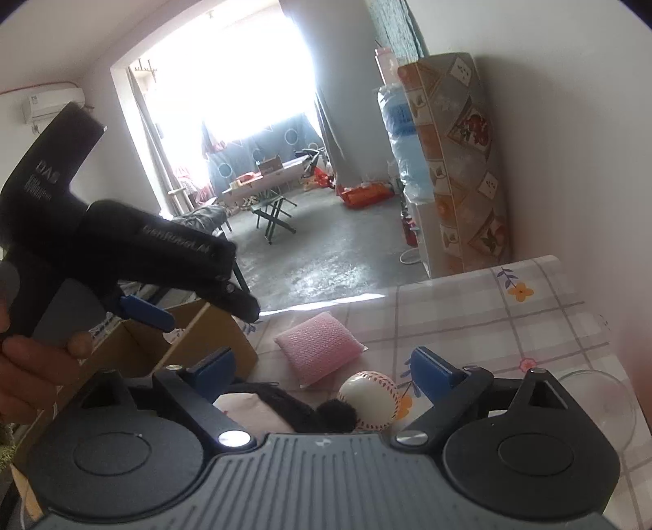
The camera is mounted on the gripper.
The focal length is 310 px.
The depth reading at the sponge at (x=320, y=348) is 0.33m.
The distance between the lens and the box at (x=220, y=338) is 0.35m.
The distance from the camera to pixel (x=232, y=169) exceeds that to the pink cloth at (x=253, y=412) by 3.42m.
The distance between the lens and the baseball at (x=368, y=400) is 0.23m.
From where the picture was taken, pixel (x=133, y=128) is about 2.38m away.
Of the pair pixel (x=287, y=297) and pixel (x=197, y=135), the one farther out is pixel (x=197, y=135).
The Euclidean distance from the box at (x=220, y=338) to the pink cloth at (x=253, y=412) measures 0.17m.
